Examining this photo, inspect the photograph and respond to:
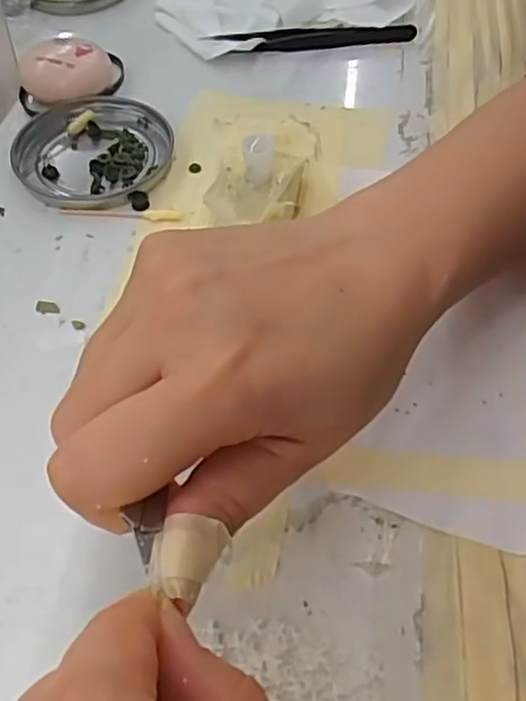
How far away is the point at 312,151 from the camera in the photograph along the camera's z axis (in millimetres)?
298

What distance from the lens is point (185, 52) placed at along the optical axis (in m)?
0.396

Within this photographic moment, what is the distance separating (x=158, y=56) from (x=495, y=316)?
256 millimetres

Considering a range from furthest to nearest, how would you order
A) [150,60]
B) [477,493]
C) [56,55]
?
[150,60] > [56,55] > [477,493]

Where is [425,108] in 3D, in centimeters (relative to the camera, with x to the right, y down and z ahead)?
(9.1, -13.6, 37.0)

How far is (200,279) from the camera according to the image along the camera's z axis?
0.168 metres

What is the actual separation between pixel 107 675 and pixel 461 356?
20.3 centimetres

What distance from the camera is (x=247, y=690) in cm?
14.1

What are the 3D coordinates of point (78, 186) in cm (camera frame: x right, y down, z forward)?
(-9.1, -8.2, 32.9)

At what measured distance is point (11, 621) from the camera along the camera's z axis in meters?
0.218

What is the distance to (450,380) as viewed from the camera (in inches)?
10.62

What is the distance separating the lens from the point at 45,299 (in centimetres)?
29.0

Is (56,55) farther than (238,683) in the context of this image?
Yes

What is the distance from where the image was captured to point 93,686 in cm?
10.9

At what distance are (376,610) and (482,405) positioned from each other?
0.089 m

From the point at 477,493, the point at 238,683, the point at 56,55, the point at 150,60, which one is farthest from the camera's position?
the point at 150,60

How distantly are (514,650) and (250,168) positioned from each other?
0.198 metres

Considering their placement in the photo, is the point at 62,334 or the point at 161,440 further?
the point at 62,334

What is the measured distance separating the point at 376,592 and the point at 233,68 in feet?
1.009

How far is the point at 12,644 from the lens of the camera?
0.214 metres

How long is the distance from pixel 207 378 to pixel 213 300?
0.069 ft

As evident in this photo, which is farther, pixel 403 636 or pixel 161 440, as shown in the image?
pixel 403 636

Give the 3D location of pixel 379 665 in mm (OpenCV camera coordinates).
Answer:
(35, 95, 210)
